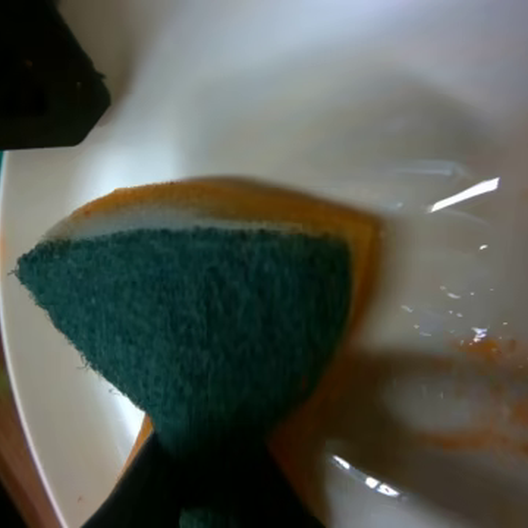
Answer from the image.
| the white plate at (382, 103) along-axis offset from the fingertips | 0.6 inches. |
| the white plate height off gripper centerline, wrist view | 2.4 inches up. |
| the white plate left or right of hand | Right. |
